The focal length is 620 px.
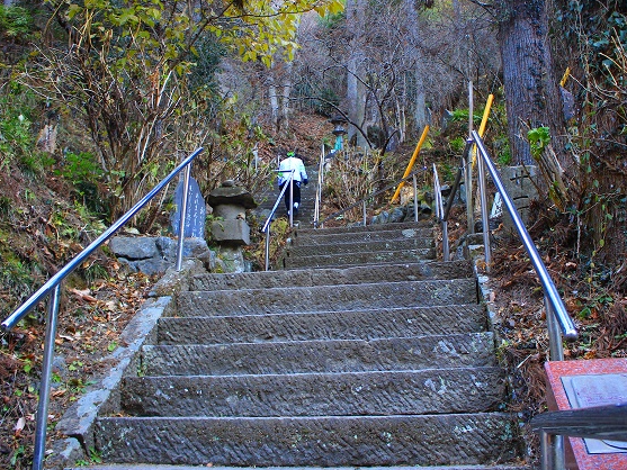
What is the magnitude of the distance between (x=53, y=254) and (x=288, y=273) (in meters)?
1.63

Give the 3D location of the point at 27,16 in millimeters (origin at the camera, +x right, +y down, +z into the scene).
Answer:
(-4780, -3667, 10507)

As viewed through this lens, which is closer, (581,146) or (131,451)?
(131,451)

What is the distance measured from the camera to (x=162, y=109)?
5.68 m

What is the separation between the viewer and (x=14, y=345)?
3.54 metres

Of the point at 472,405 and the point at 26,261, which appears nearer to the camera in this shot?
the point at 472,405

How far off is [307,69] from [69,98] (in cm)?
1380

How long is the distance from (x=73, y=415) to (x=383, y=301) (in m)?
1.94

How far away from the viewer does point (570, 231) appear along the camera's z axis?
4.13 meters

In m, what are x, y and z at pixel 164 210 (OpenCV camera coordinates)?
(-1.39, -0.23, 5.89)

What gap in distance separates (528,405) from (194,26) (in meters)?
5.44

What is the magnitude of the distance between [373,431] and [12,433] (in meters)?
1.70

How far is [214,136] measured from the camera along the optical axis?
24.7 ft

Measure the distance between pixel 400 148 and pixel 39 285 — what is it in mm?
12348

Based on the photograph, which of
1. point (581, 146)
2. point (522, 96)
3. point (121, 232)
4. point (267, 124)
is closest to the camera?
point (581, 146)

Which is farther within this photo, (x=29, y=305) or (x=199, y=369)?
(x=199, y=369)

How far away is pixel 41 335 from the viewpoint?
12.2 feet

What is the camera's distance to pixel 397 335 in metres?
3.64

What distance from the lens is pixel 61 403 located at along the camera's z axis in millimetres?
3219

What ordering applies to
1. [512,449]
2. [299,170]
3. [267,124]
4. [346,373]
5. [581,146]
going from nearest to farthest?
[512,449], [346,373], [581,146], [299,170], [267,124]

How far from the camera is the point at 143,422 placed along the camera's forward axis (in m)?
3.00

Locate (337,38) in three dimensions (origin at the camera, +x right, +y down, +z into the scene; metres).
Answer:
(0.63, -5.21, 16.38)

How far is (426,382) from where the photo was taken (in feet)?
10.0
